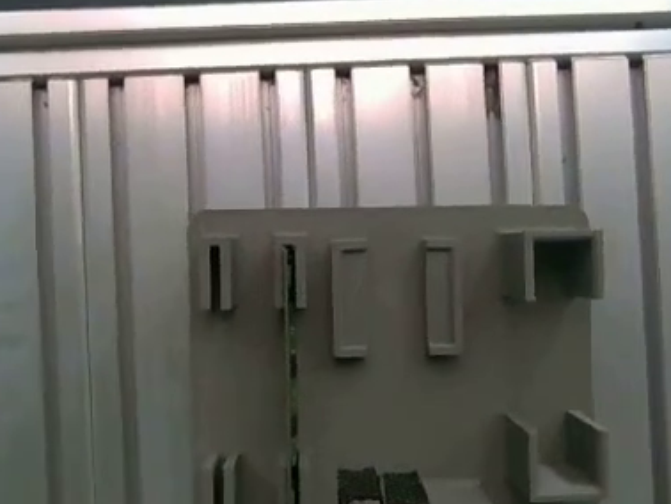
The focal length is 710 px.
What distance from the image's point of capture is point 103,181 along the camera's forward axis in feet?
1.203

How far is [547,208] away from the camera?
1.210ft

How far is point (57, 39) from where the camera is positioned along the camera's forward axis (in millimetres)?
366

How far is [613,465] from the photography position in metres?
0.374

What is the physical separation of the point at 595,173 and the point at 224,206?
19.8cm

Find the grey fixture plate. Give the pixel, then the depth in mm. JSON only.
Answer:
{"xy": [478, 400], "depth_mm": 364}

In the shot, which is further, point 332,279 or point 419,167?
point 419,167

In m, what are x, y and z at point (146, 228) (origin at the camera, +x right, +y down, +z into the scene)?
(-0.099, -0.013, 0.367)

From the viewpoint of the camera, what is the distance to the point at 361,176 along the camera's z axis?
370 mm

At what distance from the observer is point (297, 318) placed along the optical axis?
1.181ft

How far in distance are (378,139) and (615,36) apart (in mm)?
140

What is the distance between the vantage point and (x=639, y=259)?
376 mm

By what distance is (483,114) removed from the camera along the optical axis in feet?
1.225

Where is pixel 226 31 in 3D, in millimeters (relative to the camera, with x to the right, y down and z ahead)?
(-58, -118, 370)

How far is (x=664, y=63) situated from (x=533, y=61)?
0.072m

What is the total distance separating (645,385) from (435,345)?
0.391 ft
